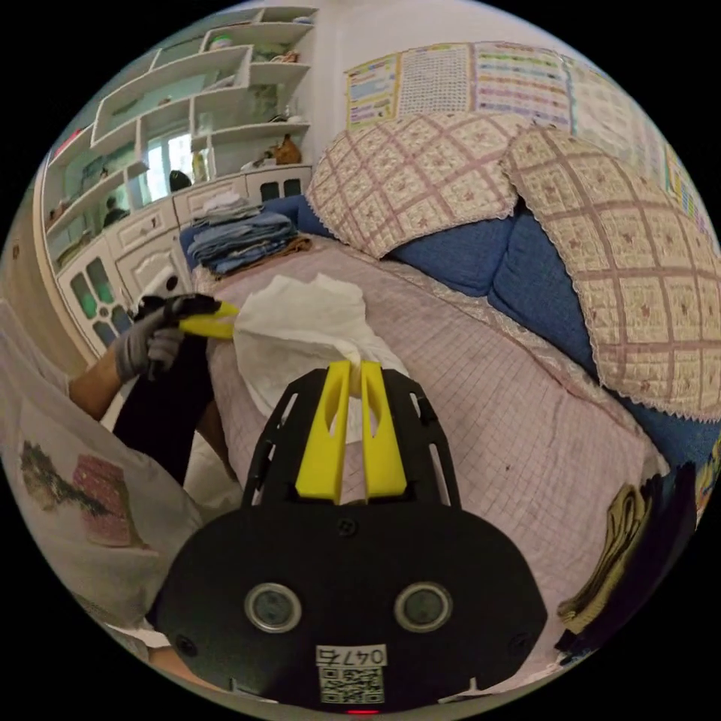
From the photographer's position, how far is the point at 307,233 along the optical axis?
1.024 metres

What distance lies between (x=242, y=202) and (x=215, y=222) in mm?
213

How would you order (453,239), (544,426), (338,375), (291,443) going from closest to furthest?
(291,443)
(338,375)
(544,426)
(453,239)

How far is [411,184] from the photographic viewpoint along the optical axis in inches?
21.36

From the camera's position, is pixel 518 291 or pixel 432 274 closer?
pixel 518 291

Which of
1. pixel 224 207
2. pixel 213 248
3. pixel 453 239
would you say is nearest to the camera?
pixel 453 239

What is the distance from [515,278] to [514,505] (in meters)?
0.542

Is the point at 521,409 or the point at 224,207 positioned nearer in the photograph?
the point at 521,409

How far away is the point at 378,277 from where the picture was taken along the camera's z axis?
0.639 metres

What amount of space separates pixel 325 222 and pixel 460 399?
95.6cm

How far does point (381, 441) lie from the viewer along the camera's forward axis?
7.3 cm

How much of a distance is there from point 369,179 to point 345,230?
24.0 centimetres

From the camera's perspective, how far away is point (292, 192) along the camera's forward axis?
1.279 meters

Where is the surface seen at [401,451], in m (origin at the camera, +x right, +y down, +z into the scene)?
(0.014, 0.031, 0.070)

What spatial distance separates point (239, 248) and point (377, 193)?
0.597 m

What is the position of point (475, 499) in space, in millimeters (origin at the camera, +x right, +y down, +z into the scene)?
(157, 188, 230)

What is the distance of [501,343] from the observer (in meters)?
0.434

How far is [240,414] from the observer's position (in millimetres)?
329

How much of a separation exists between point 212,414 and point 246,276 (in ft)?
1.686

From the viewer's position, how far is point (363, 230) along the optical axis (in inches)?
28.58

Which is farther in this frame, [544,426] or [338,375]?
[544,426]

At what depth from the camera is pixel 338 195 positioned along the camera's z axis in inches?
30.25

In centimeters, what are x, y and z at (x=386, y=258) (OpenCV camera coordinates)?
(9.2, -40.5, 75.3)
